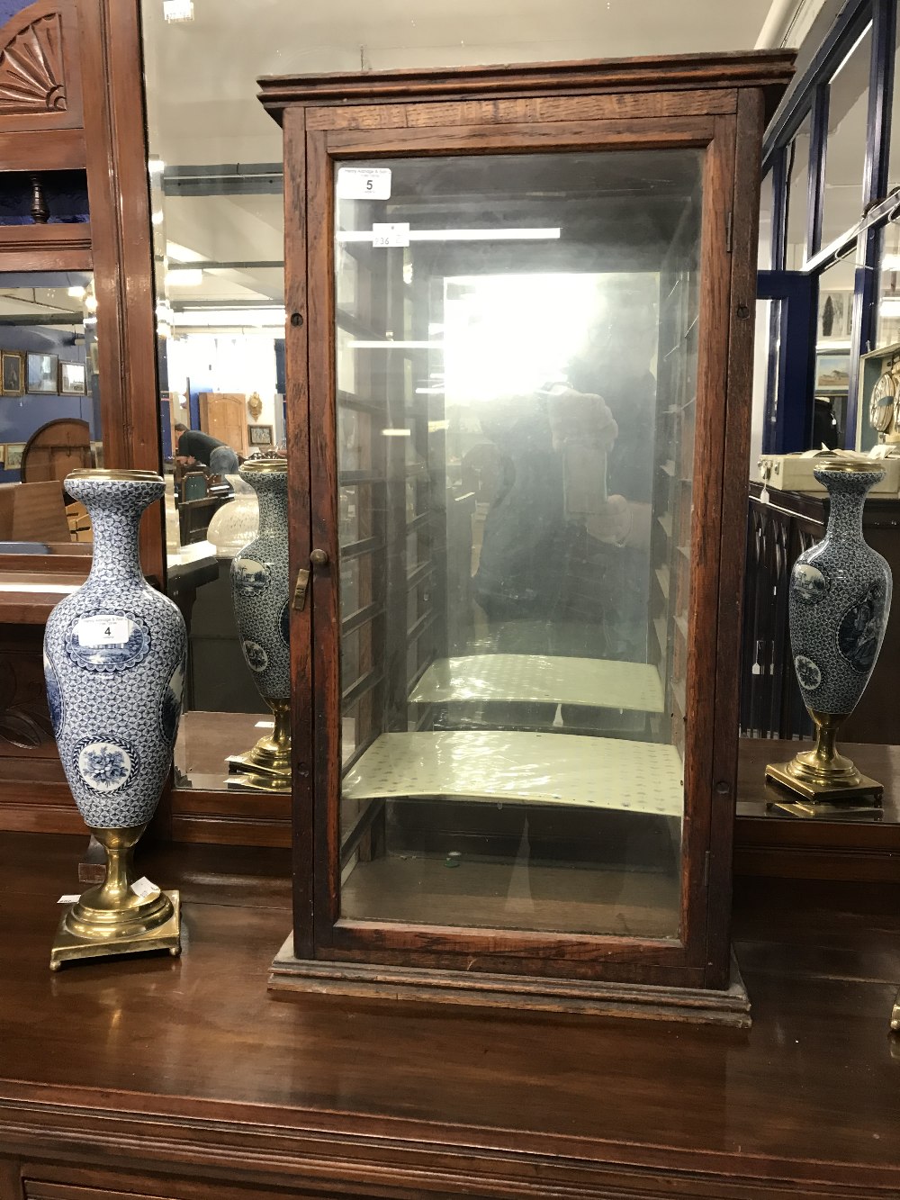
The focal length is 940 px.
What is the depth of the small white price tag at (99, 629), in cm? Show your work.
Edge pixels: (74, 632), (132, 629)
Real size ≈ 6.8 cm
Apparent size = √((132 − 74)² + (632 − 629)²) = 58 px
Distance from the camera = focal length × real size / apparent size = 940 × 6.8 / 58 = 110.2 cm
